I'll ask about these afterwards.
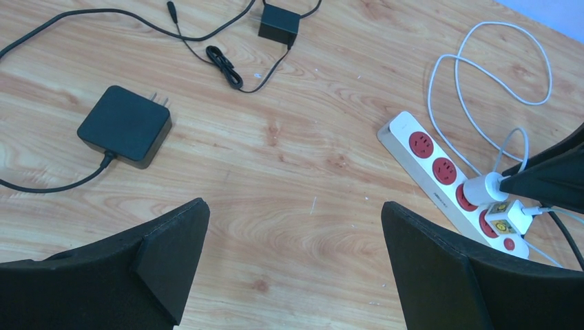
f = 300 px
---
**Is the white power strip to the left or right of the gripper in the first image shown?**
right

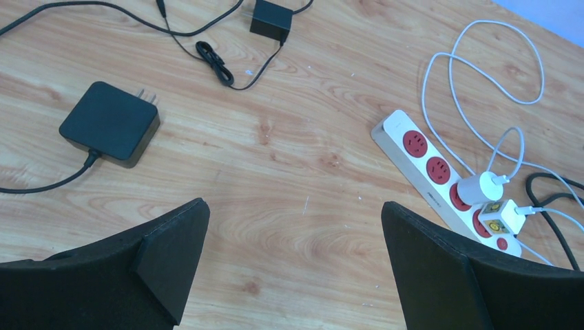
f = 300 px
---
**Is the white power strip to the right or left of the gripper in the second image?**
right

